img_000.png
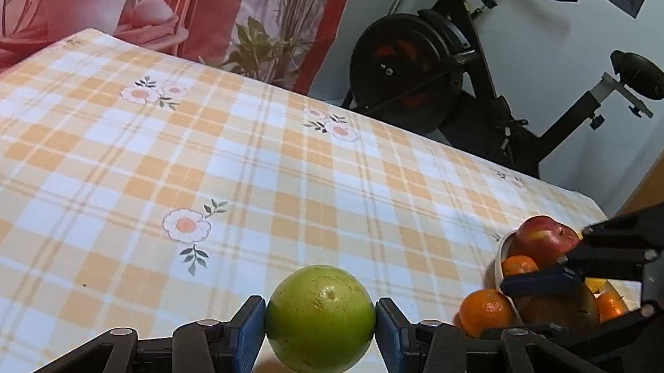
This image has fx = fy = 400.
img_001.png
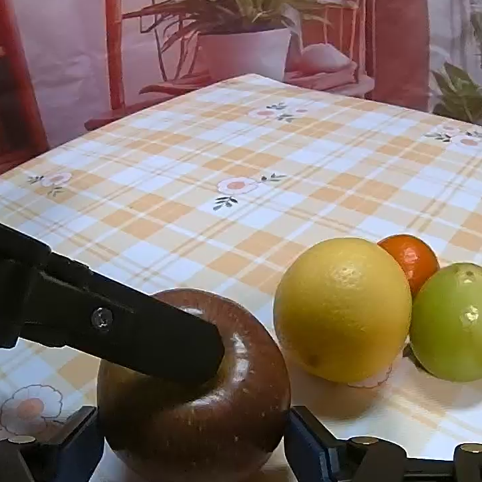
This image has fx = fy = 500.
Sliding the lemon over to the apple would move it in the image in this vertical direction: down.
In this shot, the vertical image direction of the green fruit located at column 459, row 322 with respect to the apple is up.
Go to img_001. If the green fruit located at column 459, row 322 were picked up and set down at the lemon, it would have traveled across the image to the left.
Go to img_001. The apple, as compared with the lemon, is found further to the left in the image.
